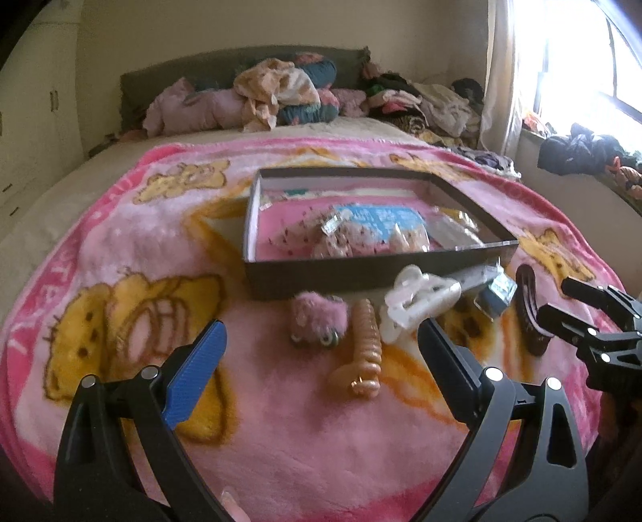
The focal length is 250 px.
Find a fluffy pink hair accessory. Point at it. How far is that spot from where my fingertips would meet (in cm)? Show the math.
Where the fingertips would meet: pixel (319, 320), depth ≈ 13.1 cm
Fluffy pink hair accessory: pixel (317, 319), depth ≈ 15.1 cm
Ahead = object depth - fingertip depth = 15.1 - 13.1 = 2.0 cm
Right of the fingertips ≈ -0.1 cm
Down from the fingertips ≈ 0.5 cm
Straight-line distance = sqrt(ahead^2 + right^2 + down^2) = sqrt(2.0^2 + (-0.1)^2 + 0.5^2) = 2.1 cm
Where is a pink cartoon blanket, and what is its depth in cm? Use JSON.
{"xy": [150, 263], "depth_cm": 22.1}
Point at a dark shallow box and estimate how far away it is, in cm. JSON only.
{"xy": [284, 278], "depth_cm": 18.4}
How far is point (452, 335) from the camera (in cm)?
17.0
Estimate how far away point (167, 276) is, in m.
0.208
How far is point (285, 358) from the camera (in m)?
0.155
